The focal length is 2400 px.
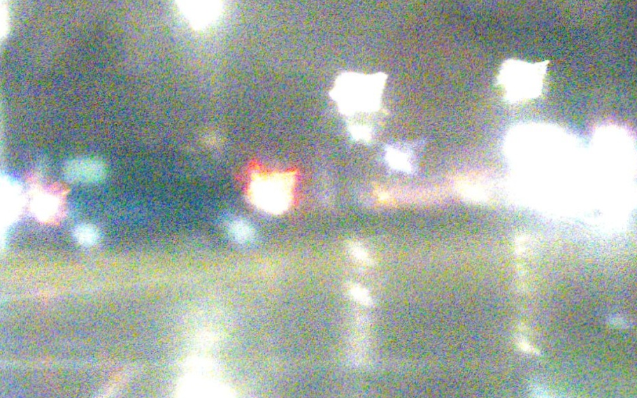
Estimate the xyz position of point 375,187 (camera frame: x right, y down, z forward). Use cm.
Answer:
(63, -13, 2627)

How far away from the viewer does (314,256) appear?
86.5 ft

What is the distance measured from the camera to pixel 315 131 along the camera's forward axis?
26409 millimetres

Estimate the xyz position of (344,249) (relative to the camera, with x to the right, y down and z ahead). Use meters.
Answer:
(0.29, 0.55, 26.35)

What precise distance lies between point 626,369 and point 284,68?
9.87 m

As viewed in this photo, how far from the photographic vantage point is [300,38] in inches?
1035

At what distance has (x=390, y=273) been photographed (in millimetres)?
26426

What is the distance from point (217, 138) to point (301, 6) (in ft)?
5.58

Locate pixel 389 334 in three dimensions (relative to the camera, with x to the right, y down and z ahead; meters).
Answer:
(0.78, 1.48, 26.23)

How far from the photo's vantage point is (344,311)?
87.0 ft

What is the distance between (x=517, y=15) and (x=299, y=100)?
2.55 meters

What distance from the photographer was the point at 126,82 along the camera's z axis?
2631 cm

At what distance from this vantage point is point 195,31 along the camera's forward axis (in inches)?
1035

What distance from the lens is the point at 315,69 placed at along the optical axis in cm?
2638

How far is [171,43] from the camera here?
26440mm

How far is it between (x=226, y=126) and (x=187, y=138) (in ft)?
1.52

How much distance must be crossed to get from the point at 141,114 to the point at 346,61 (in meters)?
2.32

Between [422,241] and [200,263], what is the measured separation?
245cm
